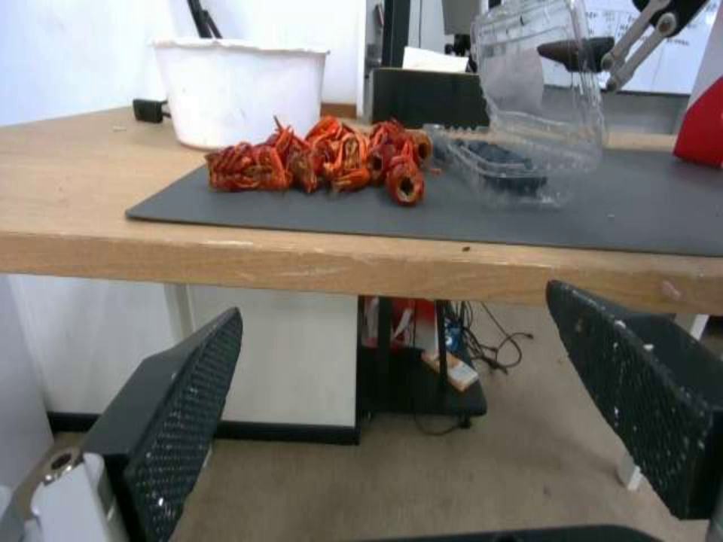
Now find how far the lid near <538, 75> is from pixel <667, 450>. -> I get 25.8 cm.
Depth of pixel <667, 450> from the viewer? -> I'd say 7.4 cm.
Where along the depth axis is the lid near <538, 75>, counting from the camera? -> It's 27.7 cm away.
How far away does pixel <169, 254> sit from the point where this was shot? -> That's 22.9 cm.
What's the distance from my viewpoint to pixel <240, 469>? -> Its depth is about 110.4 cm.
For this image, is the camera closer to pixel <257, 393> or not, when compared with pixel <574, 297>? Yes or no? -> No
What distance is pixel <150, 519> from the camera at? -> I'd estimate 7.3 cm.
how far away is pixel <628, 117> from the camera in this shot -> Somewhere near 295.5 cm.
